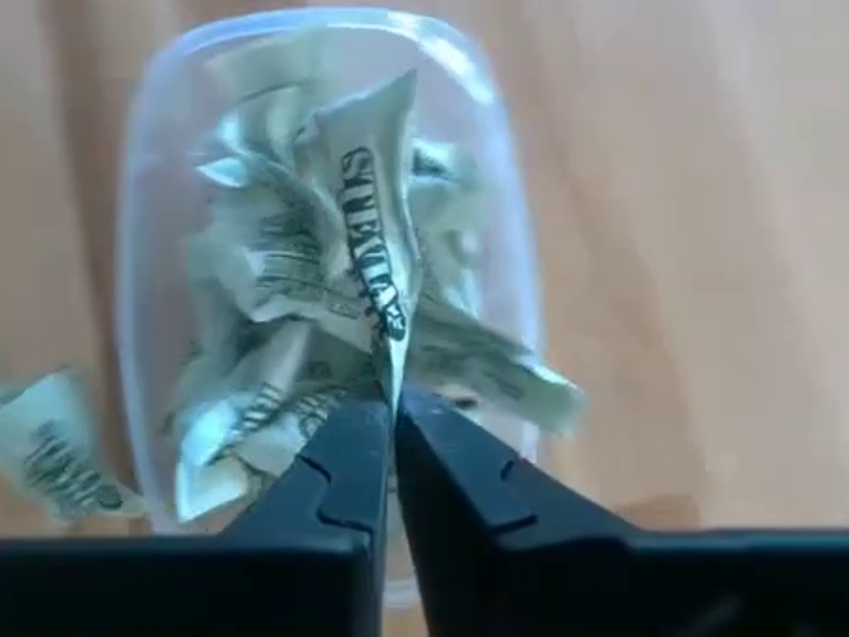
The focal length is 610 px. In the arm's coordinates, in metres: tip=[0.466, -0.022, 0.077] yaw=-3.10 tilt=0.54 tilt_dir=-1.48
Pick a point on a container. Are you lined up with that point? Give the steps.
Container: pixel (392, 40)
Going straight down, the gripper lands at: (376, 406)
Error right in the picture: about 0.004 m
Error up in the picture: about 0.097 m
Picture right, in the arm's axes = (cos(yaw), sin(yaw)) = (cos(-3.10), sin(-3.10)) = (-0.999, -0.042)
Picture up, in the arm's axes = (-sin(yaw), cos(yaw)) = (0.042, -0.999)
Move = error right * picture right + error up * picture up = 0.004 * (-0.999, -0.042) + 0.097 * (0.042, -0.999) = (0.000, -0.097) m
Goal = tip + move = (0.466, -0.022) + (0.000, -0.097) = (0.466, -0.119) m
Length of the move = sqrt(0.000^2 + (-0.097)^2) = 0.097 m
Lined up (within 0.02 m)? 0.097 >= 0.02, so no
